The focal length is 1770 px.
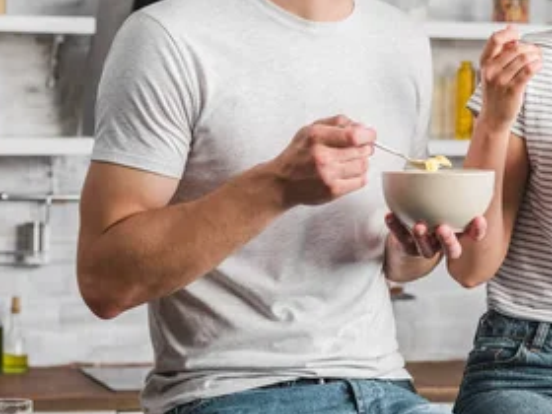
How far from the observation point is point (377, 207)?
8.43 ft

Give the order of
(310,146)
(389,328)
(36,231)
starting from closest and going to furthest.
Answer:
(310,146) → (389,328) → (36,231)

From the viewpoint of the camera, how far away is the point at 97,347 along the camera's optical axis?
4.92 meters

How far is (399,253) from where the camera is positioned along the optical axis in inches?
99.9

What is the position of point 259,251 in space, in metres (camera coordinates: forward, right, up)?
(2.45, -0.02, -0.06)

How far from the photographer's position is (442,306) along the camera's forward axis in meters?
5.19

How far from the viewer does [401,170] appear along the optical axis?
7.94 ft

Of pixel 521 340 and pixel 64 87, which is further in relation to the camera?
pixel 64 87

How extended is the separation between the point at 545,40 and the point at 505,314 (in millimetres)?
469

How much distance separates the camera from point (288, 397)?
239 centimetres

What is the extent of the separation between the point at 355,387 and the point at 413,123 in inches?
18.5

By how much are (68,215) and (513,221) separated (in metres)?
2.29

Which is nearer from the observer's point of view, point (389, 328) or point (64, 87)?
point (389, 328)

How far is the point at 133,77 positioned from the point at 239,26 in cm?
18

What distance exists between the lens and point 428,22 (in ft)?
16.1

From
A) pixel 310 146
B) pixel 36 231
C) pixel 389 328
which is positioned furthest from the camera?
pixel 36 231

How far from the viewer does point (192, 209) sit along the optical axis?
2.29m

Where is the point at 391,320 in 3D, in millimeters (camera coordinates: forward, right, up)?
(2630, 171, -168)

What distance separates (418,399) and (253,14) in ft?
1.96

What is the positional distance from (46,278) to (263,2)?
2.47m

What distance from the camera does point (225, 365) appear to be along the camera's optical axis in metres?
2.40

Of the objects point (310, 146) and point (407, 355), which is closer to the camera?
point (310, 146)

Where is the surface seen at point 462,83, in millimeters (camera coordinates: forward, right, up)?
(4976, 526, 348)
